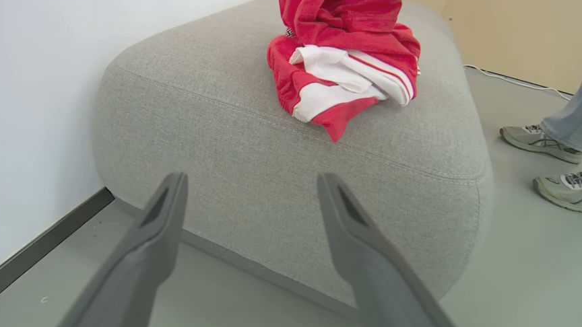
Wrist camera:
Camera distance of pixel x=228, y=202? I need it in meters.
Close to 0.419 m.

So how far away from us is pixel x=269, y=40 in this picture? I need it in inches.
18.9 in.

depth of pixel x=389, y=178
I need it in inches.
The depth is 14.2 in.

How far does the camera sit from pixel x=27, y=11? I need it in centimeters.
Somewhere near 33.0 cm.

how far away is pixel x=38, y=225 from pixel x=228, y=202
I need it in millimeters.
Just about 324 mm.

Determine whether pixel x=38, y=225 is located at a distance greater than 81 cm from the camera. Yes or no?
no

